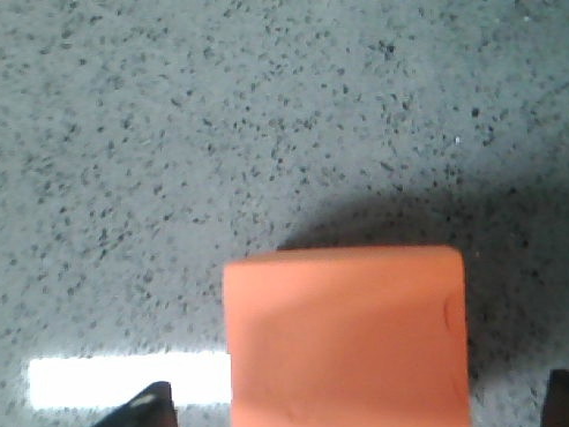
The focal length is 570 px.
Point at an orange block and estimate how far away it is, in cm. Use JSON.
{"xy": [345, 337], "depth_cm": 14.6}
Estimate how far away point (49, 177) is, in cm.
20.6
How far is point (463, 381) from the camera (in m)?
0.144
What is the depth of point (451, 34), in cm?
19.7
